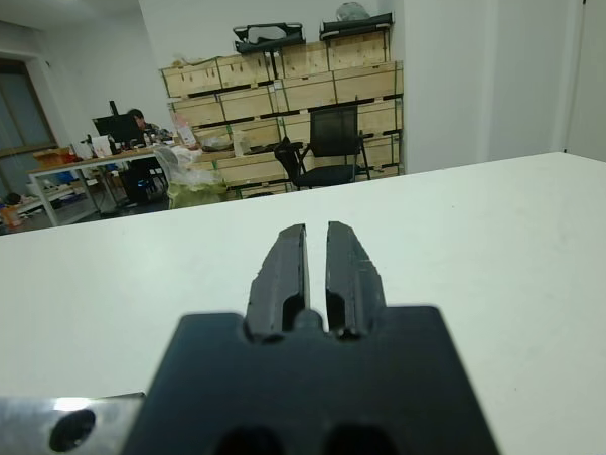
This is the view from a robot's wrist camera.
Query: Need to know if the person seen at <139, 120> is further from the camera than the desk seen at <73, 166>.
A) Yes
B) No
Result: A
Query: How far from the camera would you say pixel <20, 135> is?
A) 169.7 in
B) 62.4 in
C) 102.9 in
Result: A
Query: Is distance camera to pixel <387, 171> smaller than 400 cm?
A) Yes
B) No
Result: A
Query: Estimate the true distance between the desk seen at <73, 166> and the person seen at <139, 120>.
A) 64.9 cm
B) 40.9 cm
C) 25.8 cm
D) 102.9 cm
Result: D
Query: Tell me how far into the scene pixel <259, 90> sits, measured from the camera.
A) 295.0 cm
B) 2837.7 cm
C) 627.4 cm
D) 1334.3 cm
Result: A
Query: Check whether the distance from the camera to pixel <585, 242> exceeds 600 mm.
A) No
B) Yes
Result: A
